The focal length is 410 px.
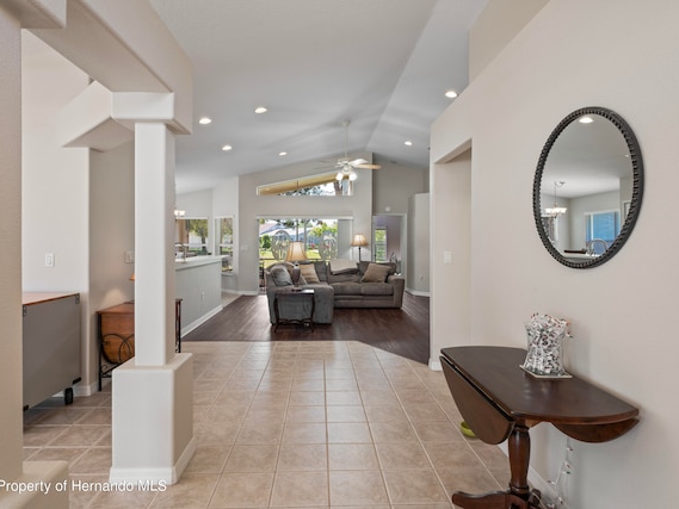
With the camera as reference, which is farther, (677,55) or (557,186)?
(557,186)

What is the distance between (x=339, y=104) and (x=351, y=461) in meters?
4.73

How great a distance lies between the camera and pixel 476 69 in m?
3.37

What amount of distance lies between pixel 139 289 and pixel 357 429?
170cm

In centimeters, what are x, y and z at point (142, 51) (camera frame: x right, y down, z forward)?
(-87, -89, 178)

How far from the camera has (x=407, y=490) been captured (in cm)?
212

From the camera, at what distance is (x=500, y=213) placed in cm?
257

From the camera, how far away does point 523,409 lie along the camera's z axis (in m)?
1.39

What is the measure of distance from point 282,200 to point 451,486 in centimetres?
829

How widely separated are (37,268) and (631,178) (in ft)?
13.2

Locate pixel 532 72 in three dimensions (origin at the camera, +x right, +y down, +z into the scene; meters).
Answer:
(1.00, -0.94, 2.14)

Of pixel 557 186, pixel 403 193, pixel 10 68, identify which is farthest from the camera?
pixel 403 193

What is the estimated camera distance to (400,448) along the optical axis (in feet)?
8.39

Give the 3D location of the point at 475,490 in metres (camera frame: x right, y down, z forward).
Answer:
(0.70, 1.22, 2.13)

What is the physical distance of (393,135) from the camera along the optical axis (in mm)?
7919

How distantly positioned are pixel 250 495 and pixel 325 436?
736mm

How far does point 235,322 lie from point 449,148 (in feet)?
14.4

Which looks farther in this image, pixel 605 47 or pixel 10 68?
pixel 605 47

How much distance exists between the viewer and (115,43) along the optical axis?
1.60 m

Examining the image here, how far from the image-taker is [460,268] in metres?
4.07

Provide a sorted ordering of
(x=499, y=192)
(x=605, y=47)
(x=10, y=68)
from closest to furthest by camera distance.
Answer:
1. (x=10, y=68)
2. (x=605, y=47)
3. (x=499, y=192)

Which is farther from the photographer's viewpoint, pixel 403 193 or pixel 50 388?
pixel 403 193

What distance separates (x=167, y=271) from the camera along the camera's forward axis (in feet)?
7.29
